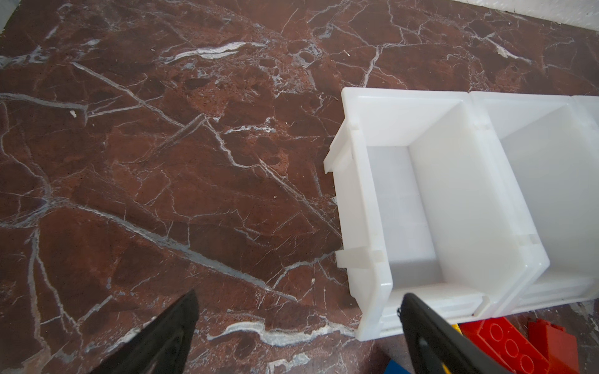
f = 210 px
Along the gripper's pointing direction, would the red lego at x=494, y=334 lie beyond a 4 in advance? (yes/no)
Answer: no
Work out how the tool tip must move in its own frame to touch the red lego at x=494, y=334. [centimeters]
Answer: It's 17.4 cm to the right, 10.5 cm down and 4.7 cm forward.
